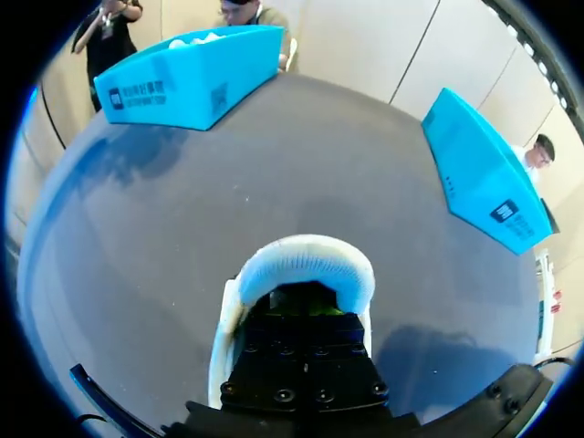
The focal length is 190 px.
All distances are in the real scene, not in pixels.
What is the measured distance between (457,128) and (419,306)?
326 mm

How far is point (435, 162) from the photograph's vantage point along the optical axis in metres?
0.317

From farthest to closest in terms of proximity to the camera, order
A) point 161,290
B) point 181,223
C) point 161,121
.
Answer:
point 161,121, point 181,223, point 161,290

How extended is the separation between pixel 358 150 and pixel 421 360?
0.300m

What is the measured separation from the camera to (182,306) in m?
0.136

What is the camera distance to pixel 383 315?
6.51 inches

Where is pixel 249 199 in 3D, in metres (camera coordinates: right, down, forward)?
(-0.059, -0.027, 0.199)

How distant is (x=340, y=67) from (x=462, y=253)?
147.8cm

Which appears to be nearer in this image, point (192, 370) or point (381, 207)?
point (192, 370)

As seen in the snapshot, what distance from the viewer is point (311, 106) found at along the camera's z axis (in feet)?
1.035

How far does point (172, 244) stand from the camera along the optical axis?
0.160 m

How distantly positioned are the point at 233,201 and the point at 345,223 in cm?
12.4

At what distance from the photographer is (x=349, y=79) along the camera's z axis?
45.26 inches

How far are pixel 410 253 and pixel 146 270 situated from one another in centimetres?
29.3

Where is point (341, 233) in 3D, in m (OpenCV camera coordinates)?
(0.039, 0.009, 0.200)

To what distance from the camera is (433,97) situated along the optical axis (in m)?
1.044

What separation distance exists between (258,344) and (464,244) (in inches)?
12.69

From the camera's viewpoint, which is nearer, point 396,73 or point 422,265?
point 422,265

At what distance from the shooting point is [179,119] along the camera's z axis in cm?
22.2

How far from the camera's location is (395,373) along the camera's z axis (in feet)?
0.445

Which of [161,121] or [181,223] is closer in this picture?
[181,223]

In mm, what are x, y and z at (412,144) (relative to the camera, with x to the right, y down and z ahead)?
(223, -165, 328)

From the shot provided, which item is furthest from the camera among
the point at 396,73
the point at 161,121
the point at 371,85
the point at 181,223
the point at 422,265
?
the point at 371,85
